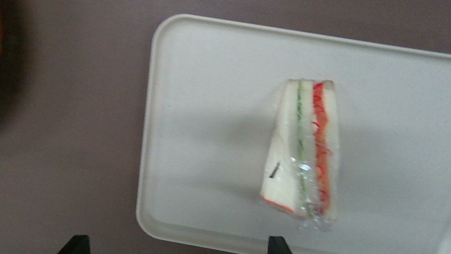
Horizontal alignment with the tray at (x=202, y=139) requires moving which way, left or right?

Right, judging by the image.

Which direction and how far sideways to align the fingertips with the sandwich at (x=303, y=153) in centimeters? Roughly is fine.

It's 11 centimetres to the right.

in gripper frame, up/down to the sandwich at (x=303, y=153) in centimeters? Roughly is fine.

2 centimetres up.

